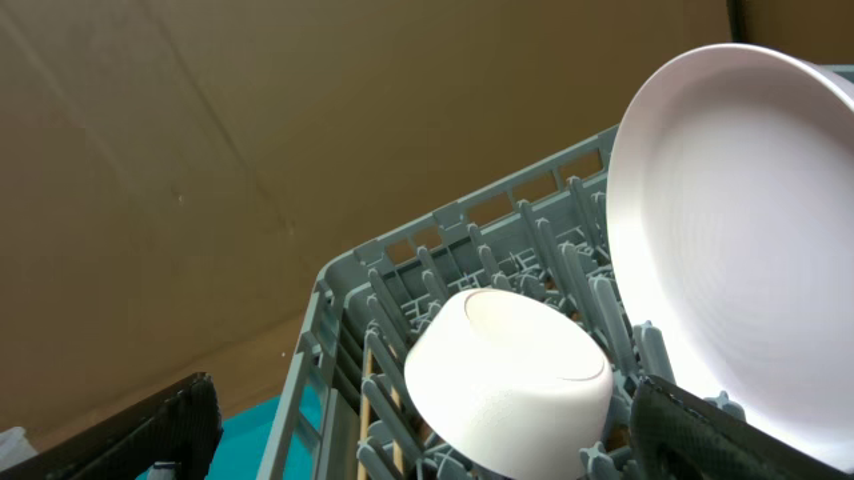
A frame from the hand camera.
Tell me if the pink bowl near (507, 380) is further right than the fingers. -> Yes.
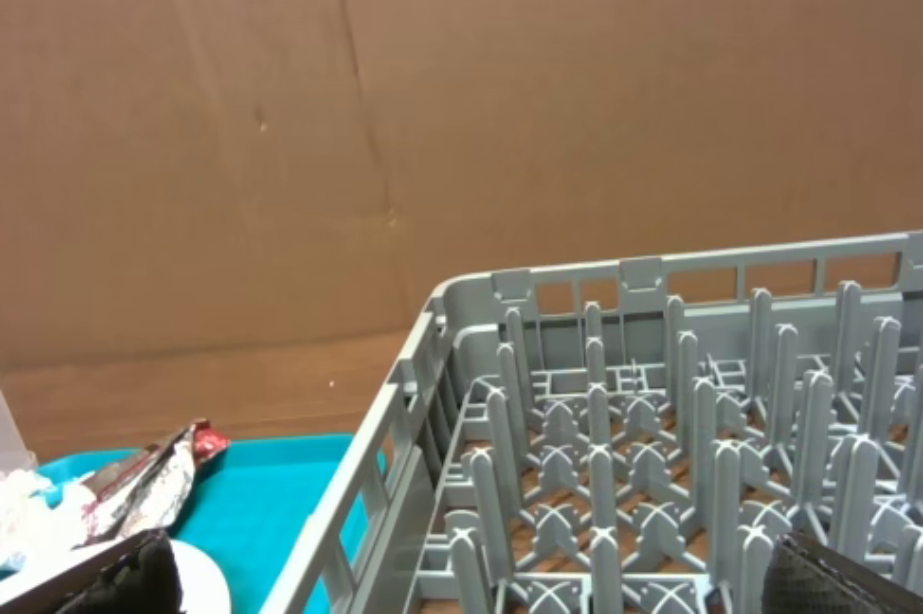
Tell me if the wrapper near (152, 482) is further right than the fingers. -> No.
